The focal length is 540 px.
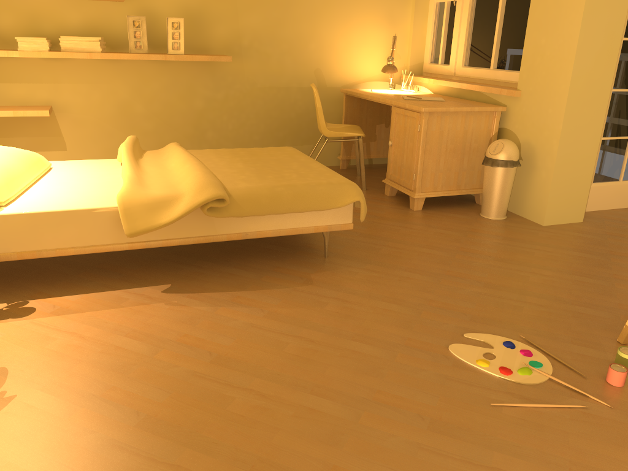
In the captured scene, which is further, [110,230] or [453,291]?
[453,291]

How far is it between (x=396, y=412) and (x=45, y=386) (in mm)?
1159

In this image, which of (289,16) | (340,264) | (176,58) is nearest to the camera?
(340,264)

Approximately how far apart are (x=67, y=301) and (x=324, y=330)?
114 centimetres

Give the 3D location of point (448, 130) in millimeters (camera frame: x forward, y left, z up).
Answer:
(3762, -927, 723)

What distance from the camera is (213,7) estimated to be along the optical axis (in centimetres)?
433

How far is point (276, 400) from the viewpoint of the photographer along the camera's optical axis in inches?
69.9

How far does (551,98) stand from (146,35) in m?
2.90

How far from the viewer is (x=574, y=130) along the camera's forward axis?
136 inches

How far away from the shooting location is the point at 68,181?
2.79 metres

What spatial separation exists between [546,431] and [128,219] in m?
1.83

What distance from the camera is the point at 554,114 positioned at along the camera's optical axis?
3460 millimetres

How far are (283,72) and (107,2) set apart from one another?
57.8 inches

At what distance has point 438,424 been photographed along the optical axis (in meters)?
1.70

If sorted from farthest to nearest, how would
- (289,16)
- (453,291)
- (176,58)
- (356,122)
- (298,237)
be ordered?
(356,122), (289,16), (176,58), (298,237), (453,291)

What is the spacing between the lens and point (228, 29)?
174 inches

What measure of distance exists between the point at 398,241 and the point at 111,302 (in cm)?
166

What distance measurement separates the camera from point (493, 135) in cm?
388

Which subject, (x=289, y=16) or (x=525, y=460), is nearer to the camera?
(x=525, y=460)

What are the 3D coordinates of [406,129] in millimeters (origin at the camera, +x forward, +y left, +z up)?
(3857, -655, 755)

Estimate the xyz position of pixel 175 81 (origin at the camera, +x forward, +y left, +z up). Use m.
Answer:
(4.41, 1.12, 1.25)

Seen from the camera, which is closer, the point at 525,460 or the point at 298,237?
the point at 525,460

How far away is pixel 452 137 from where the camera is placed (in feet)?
12.4
